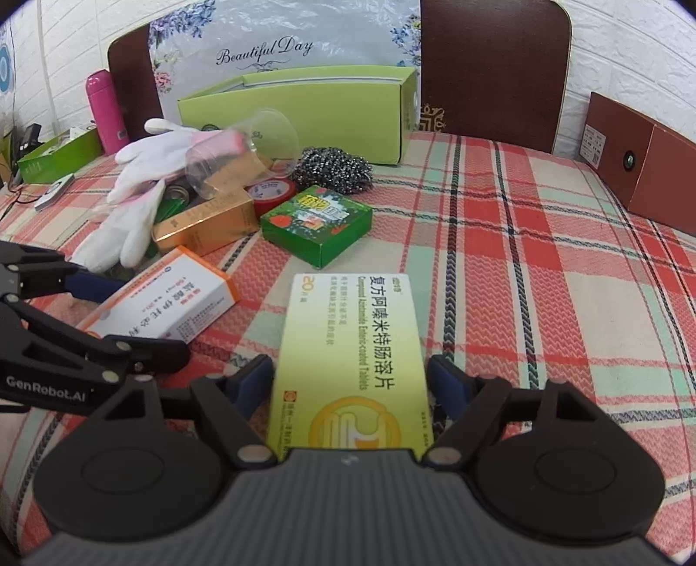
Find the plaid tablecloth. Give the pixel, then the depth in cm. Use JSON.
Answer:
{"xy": [522, 261], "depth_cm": 21.7}

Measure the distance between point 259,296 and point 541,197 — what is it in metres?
0.28

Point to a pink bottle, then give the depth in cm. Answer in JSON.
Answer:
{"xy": [105, 111], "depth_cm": 46.1}

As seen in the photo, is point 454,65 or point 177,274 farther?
point 454,65

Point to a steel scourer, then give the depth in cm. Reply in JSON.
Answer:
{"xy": [333, 172], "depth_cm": 26.6}

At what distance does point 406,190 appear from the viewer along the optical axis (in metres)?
0.29

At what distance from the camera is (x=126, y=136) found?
539 millimetres

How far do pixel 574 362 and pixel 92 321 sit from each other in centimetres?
29.7

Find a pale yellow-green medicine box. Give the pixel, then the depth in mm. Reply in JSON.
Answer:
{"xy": [353, 362], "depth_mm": 128}

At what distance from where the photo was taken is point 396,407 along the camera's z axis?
0.369ft

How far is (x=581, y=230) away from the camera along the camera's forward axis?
241 mm

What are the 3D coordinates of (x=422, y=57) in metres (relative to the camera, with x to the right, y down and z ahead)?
(0.101, -0.306, 0.358)

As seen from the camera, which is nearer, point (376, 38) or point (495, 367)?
point (495, 367)

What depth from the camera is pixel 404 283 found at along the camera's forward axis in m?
0.16

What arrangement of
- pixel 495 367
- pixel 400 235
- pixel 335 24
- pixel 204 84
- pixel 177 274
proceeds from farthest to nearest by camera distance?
pixel 204 84 → pixel 335 24 → pixel 400 235 → pixel 177 274 → pixel 495 367

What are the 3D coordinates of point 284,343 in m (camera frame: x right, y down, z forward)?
(-0.027, 0.027, 0.135)

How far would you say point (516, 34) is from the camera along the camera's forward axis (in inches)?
11.53

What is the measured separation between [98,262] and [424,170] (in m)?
0.32

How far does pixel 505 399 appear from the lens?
0.08 meters

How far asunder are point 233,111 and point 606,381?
421 millimetres

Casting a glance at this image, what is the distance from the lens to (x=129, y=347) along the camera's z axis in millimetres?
121
